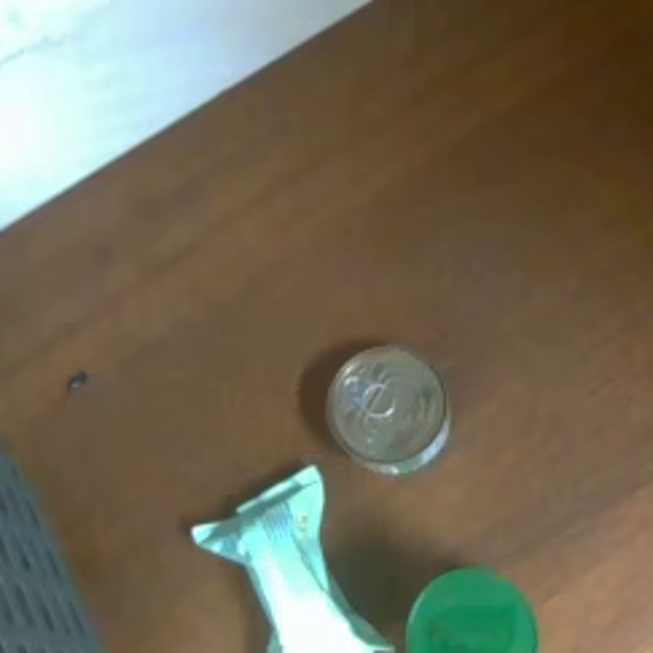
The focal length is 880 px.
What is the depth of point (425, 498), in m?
0.544
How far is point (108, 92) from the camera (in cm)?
61.8
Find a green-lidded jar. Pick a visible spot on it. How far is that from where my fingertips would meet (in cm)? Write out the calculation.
Where the fingertips would meet: at (401, 607), depth ≈ 9.5 cm
Green-lidded jar: at (474, 616), depth ≈ 43.6 cm
Forward = object depth - fingertip depth = 43.6 - 9.5 = 34.1 cm
Right of the fingertips ≈ 3.6 cm
Down from the fingertips ≈ 13.0 cm
Distance = sqrt(forward^2 + right^2 + down^2) = sqrt(34.1^2 + 3.6^2 + 13.0^2) = 36.7 cm
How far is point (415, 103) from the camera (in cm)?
66.0
